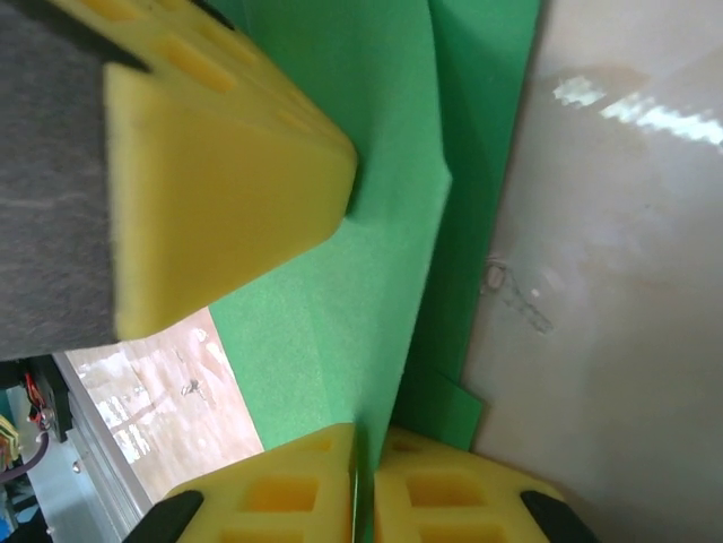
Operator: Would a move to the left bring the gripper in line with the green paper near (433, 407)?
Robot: No
